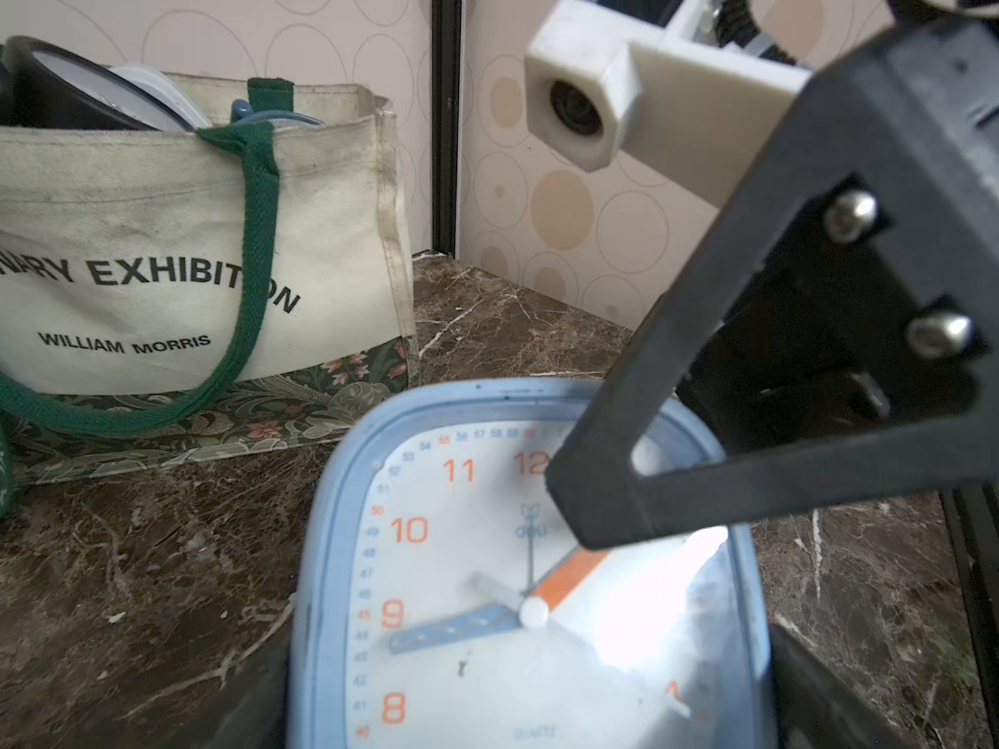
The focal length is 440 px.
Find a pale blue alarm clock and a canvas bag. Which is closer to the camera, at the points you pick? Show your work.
Pale blue alarm clock: pixel (501, 661), depth ~ 7.6 cm
Canvas bag: pixel (92, 243), depth ~ 21.2 cm
Depths: 7.6 < 21.2
Closer to the camera: pale blue alarm clock
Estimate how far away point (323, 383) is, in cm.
32.8
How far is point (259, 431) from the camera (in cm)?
35.6
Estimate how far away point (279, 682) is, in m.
0.079
